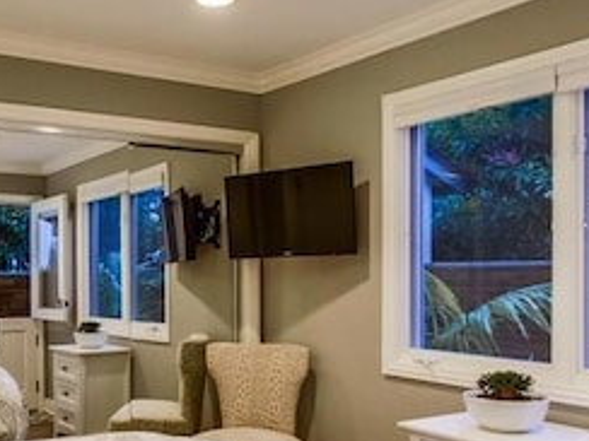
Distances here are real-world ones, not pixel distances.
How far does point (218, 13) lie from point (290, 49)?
0.66 metres

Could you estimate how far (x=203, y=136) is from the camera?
3976mm

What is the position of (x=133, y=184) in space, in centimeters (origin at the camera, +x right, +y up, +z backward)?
(-108, 24, -467)

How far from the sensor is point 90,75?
3.56m

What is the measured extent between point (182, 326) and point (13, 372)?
5.98 feet

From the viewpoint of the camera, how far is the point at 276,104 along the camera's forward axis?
4.17 m

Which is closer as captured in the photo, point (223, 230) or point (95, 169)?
point (223, 230)

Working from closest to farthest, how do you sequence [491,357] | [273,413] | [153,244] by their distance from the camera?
[491,357], [273,413], [153,244]

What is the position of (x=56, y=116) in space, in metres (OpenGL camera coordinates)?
(-1.17, 0.50, -3.40)

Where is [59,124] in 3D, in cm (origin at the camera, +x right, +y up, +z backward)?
(-116, 47, -341)

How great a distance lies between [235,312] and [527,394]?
1.89m

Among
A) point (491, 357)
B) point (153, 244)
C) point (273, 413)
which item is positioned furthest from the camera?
point (153, 244)

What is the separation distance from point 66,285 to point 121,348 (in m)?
0.83

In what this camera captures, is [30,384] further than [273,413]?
Yes

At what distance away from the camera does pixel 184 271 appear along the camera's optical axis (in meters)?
4.39

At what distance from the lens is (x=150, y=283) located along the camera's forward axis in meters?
4.61

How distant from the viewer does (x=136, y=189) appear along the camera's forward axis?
466 cm

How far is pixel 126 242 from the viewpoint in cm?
481

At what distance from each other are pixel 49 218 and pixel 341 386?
281 cm

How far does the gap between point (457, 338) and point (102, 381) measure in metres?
2.42

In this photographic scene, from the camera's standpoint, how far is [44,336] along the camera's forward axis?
17.5 ft

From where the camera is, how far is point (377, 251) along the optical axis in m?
3.56
